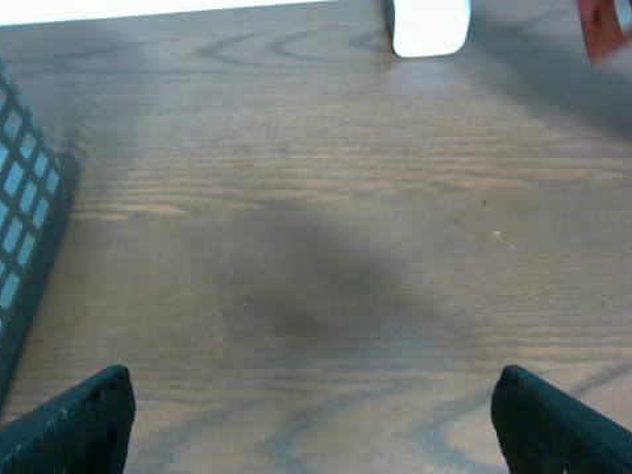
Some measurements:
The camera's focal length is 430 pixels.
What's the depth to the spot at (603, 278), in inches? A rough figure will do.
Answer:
About 15 in
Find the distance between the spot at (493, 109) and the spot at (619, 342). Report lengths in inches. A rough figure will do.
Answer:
About 11 in
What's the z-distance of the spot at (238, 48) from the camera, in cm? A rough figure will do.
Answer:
About 55 cm
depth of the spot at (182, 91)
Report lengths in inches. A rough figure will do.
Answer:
About 20 in
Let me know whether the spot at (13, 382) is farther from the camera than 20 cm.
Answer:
Yes
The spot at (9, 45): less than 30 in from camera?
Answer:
Yes
